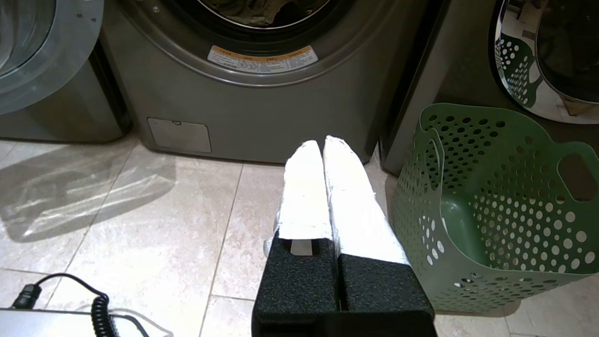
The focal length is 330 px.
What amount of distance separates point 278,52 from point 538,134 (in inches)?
23.41

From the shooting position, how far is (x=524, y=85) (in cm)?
70.0

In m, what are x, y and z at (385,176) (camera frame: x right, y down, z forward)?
(0.259, 0.023, 1.018)

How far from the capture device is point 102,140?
99.5cm

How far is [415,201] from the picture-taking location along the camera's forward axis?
714 mm

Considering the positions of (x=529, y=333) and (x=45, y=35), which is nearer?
(x=45, y=35)

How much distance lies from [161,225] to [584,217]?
90.2cm

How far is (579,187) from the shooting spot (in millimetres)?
694

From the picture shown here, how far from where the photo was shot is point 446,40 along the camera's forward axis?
2.222ft

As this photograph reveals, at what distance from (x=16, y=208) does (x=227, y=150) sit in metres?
0.56

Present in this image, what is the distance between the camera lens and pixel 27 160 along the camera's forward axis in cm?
95.8

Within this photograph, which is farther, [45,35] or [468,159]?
[468,159]

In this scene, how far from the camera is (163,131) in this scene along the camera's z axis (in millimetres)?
925

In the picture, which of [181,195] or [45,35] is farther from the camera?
[181,195]

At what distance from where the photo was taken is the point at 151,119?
894 millimetres

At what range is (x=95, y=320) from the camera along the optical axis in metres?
0.47

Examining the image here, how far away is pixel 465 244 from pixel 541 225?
8.55 inches

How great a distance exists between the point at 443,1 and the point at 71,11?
2.241 ft

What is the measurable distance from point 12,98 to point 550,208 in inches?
42.44

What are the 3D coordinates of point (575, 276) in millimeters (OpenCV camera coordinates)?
(446, 174, 549)

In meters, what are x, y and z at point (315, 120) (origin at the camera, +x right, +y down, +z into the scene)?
(0.040, -0.124, 0.863)
